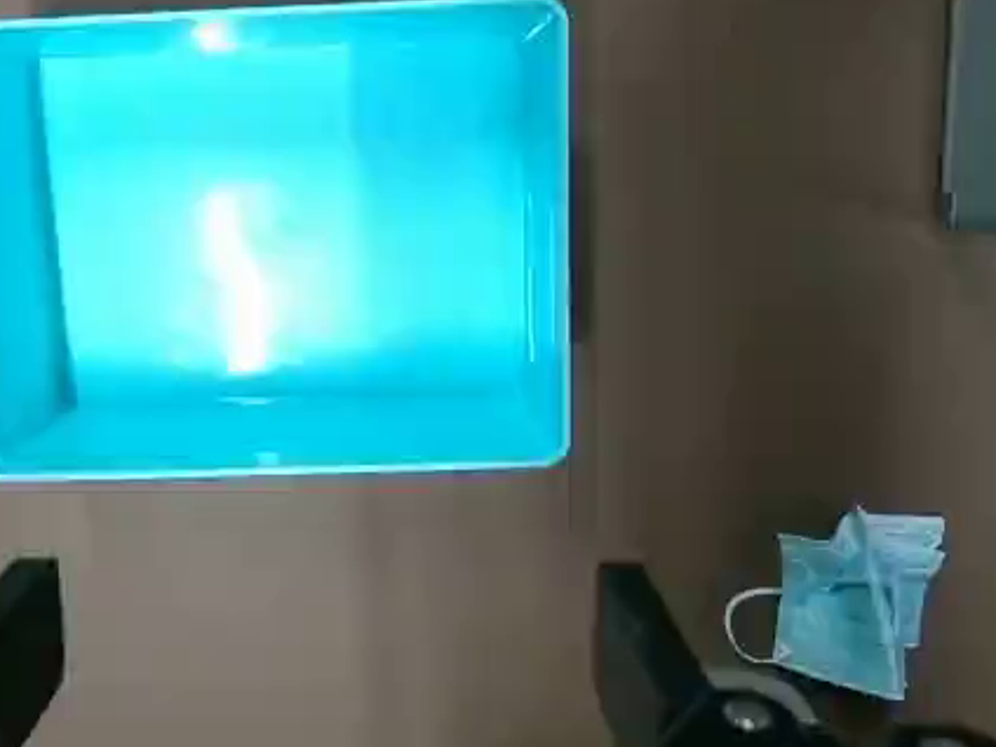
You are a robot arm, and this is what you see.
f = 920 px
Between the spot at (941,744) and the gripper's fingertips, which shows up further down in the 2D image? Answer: the spot at (941,744)
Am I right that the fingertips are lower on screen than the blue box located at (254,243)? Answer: yes
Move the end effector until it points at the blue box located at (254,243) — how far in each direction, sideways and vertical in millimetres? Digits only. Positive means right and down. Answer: -78, -21
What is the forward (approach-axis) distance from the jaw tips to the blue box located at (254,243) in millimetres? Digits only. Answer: 417
